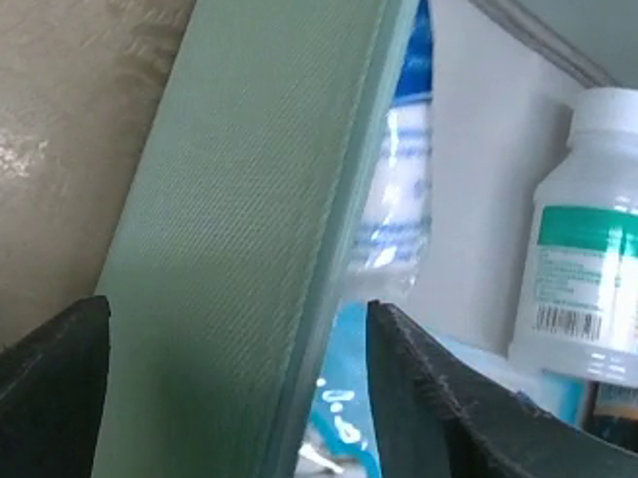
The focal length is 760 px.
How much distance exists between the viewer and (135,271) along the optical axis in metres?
0.169

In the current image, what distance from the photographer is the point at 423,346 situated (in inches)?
4.62

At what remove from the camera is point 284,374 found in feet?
0.406

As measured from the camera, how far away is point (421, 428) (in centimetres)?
10.1

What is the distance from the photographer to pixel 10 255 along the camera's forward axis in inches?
7.10

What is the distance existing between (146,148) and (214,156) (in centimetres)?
3.4

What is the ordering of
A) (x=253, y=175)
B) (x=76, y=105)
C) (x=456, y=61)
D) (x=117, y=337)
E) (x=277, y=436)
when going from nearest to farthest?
(x=277, y=436)
(x=253, y=175)
(x=117, y=337)
(x=76, y=105)
(x=456, y=61)

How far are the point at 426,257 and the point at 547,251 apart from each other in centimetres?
4.3

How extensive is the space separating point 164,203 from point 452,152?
0.121 m

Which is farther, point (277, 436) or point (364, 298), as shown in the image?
point (364, 298)

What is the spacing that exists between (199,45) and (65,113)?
0.126 feet

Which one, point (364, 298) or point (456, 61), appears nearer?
point (364, 298)

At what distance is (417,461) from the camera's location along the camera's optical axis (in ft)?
0.336

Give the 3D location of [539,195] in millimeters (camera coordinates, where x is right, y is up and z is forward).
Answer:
(78, 16, 272)

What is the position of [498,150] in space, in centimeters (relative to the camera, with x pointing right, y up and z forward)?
(6.3, 3.2, 27.1)

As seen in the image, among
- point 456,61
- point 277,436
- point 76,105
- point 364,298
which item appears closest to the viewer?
point 277,436

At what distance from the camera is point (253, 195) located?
0.474 feet

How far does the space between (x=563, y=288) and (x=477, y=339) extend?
35 mm

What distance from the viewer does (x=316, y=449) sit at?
0.689ft

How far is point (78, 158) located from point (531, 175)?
168 mm

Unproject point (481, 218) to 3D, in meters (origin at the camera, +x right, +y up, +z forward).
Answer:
(0.056, 0.007, 0.269)

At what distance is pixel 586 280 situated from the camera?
25.4 centimetres
